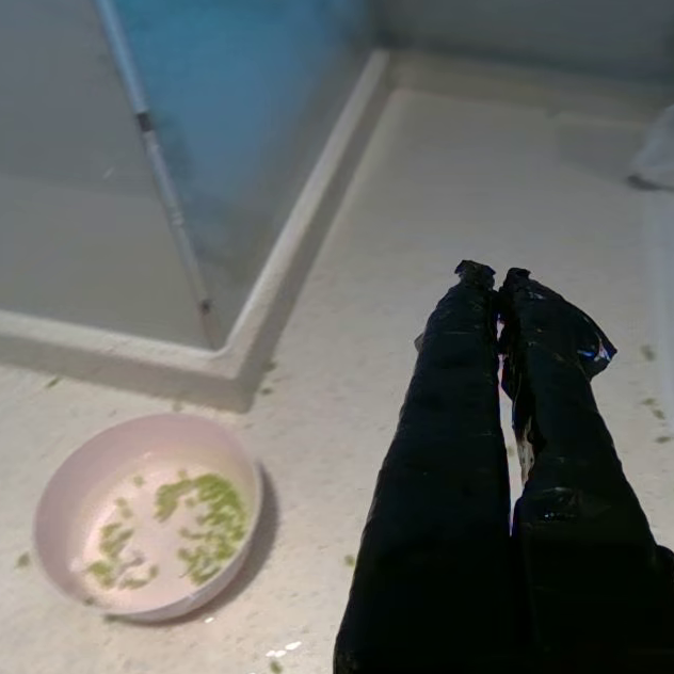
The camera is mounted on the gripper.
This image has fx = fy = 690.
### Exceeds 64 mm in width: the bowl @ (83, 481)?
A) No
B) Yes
B

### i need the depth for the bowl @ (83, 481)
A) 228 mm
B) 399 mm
B

